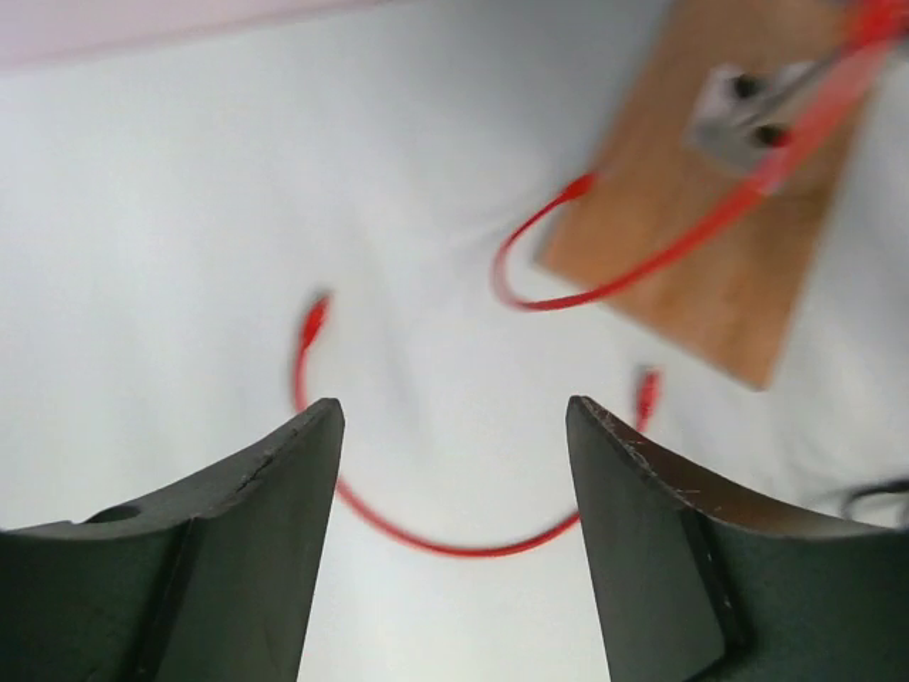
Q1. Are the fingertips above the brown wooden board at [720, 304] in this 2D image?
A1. No

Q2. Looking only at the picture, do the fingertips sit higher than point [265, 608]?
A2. Yes

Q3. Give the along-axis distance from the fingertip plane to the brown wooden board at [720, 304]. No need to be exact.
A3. 0.24 m

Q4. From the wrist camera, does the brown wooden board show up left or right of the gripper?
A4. Right

